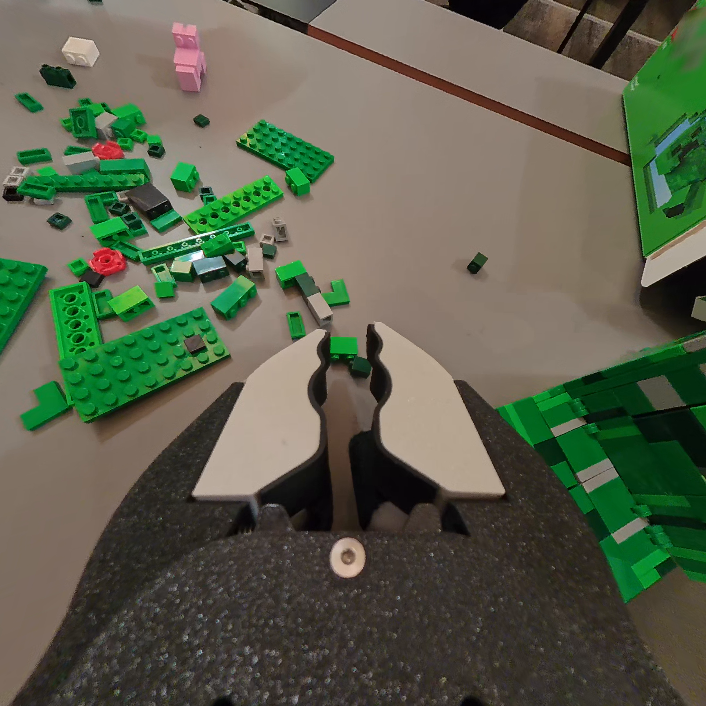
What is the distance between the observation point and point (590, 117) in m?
0.31

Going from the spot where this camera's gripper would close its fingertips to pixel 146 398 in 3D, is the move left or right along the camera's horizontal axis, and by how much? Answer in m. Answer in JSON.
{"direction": "left", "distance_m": 0.096}

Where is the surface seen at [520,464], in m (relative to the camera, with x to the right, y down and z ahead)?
(0.039, 0.026, 0.069)

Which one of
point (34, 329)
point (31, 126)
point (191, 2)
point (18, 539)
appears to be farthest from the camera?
point (191, 2)

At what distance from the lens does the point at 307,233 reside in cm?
19.4

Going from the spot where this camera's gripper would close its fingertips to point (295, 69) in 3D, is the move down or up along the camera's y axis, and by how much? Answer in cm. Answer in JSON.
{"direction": "up", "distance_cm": 24.4}

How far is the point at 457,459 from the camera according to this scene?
70 millimetres

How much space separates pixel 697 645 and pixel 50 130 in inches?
17.89

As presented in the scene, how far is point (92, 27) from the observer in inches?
9.73

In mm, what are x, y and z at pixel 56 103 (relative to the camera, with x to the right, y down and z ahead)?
(-207, -174, 207)

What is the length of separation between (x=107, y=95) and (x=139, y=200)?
12.1 cm

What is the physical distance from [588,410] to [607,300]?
0.14 meters

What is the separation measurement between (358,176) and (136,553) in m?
0.24

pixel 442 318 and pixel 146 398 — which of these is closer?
pixel 146 398

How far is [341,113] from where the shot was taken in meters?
0.25

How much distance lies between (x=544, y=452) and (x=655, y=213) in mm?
250

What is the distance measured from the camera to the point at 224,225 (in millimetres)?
183

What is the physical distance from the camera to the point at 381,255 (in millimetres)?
196

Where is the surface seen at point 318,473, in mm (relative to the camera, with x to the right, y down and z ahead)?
(-8, 29, 72)

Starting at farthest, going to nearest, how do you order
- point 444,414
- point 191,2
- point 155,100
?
point 191,2 → point 155,100 → point 444,414

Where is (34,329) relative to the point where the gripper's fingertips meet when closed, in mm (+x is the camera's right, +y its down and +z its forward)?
(-155, -2, 1)

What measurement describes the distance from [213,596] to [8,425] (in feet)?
0.50

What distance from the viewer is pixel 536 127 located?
0.28 meters

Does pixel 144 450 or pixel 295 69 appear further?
pixel 295 69

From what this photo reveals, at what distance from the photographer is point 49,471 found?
4.86 inches

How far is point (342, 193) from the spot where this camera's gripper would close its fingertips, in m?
0.13

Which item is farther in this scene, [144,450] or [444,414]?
[144,450]
